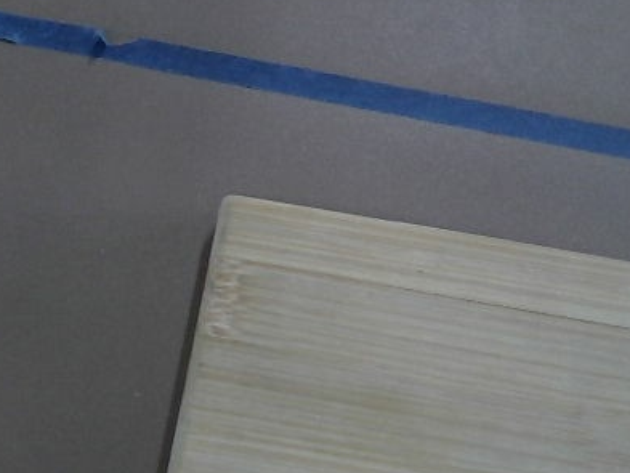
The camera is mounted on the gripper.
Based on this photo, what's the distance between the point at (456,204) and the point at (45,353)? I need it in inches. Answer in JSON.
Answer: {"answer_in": 5.2}
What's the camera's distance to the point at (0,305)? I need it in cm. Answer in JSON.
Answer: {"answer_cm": 21.2}
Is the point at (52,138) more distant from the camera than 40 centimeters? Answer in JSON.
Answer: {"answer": false}
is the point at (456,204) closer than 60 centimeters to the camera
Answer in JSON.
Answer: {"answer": true}
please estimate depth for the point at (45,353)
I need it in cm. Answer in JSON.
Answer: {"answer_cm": 21.0}
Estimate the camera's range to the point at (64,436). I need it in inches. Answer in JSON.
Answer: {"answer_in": 8.0}
